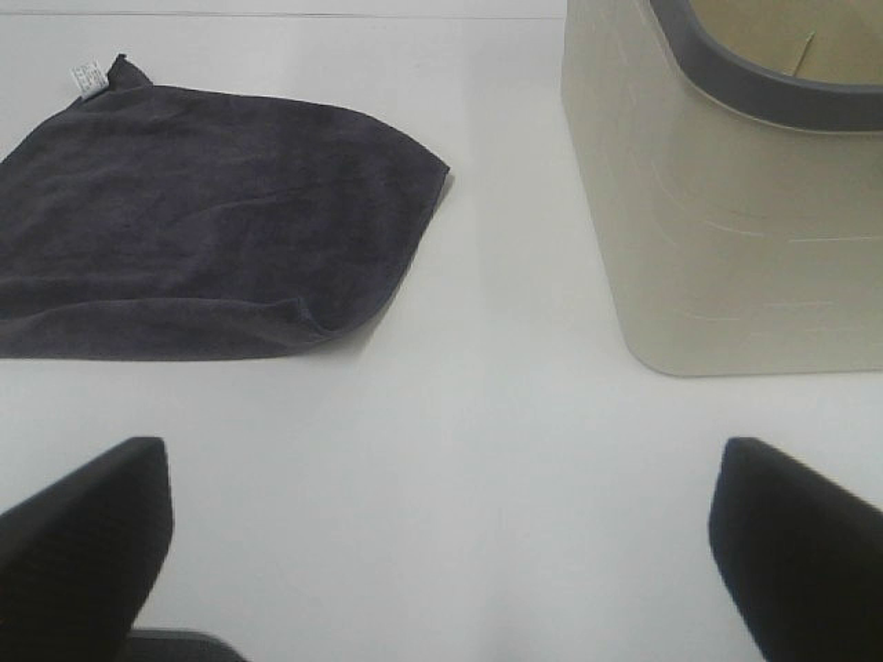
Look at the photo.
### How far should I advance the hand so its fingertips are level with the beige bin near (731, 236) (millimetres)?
199

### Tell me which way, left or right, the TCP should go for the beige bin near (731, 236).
right

